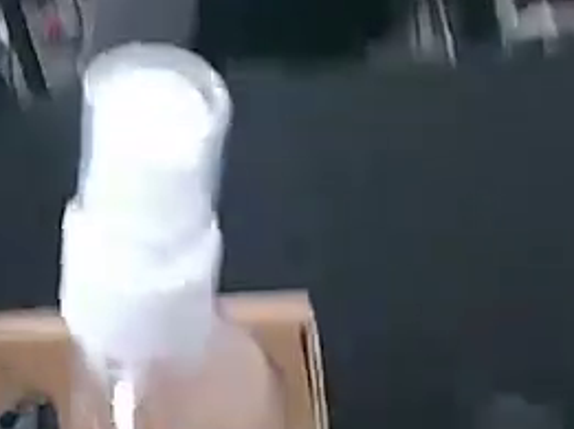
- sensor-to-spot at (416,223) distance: 317 mm.
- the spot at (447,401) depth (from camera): 264 mm.
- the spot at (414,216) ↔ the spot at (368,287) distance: 32 mm.
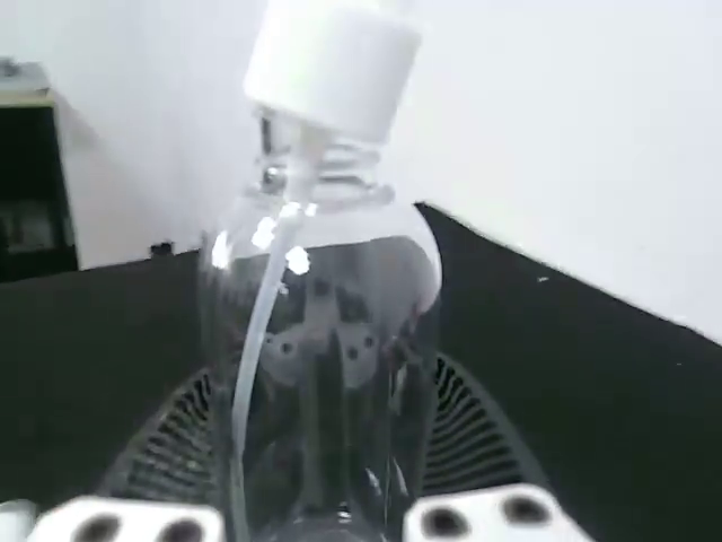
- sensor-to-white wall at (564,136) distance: 437 mm.
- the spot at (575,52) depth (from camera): 413 mm.
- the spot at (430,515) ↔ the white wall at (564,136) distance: 425 mm.
